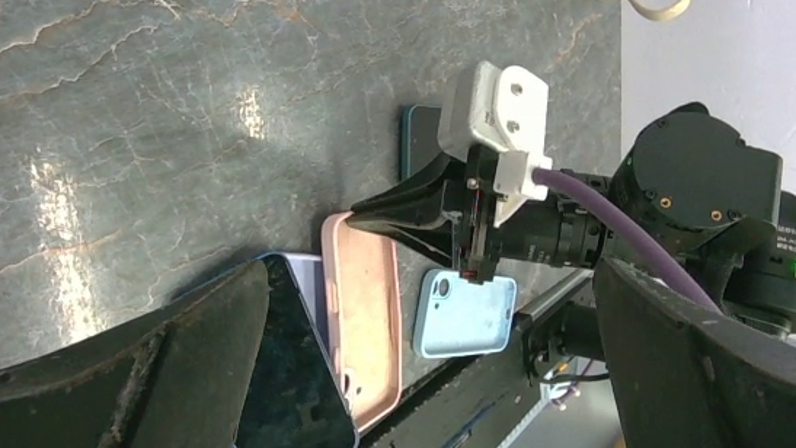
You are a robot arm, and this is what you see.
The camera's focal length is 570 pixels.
Should the end effector go left or right so it's aligned with the pink phone case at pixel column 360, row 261?

left

The pink phone case: how far in front of the fingers, along the direction the hand points?

145 mm

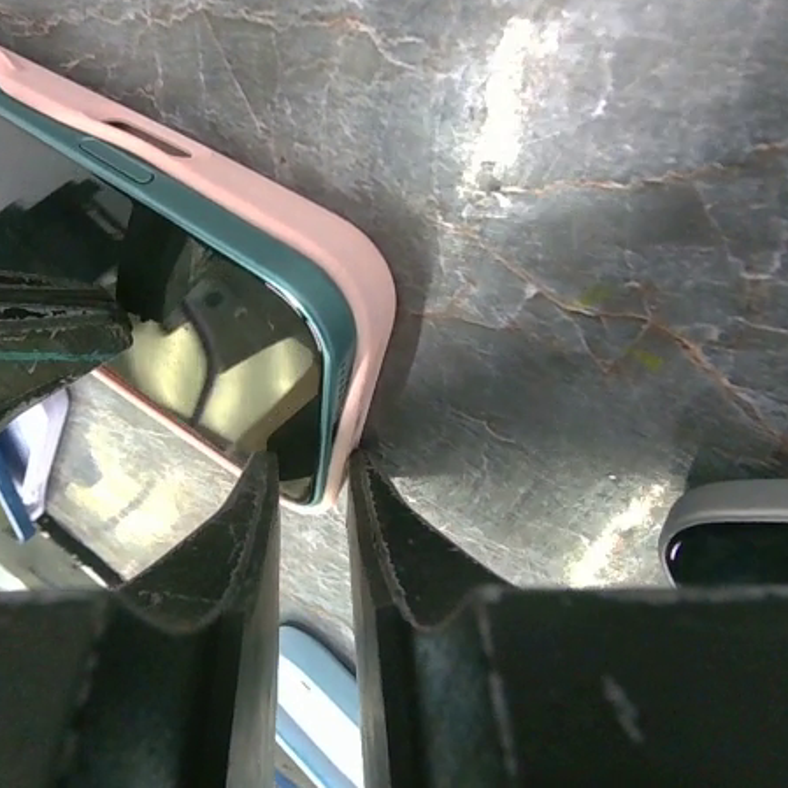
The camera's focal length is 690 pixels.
The pink phone case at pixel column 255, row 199: how far in front of the fingers, along the direction the hand points?

14 mm

